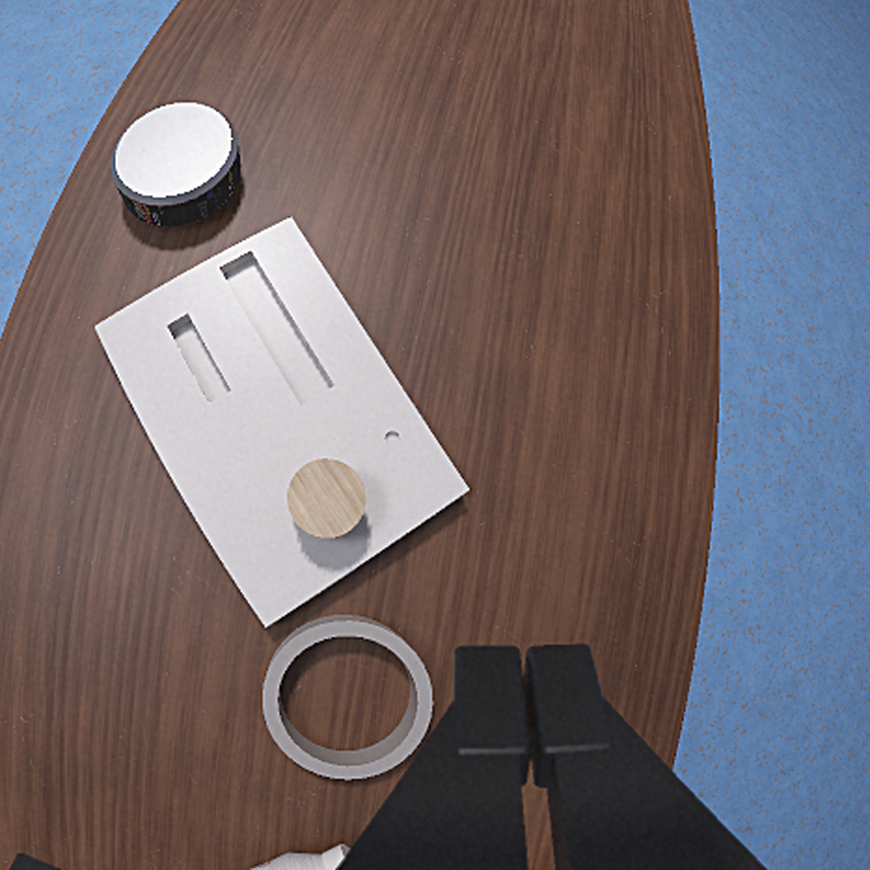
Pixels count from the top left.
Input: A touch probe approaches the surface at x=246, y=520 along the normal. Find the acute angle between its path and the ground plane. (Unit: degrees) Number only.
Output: 90
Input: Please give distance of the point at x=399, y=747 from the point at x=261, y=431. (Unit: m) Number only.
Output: 0.19
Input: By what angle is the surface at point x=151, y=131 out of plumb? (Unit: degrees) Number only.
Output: 90
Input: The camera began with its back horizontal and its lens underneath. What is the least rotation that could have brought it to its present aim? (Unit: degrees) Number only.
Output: 16
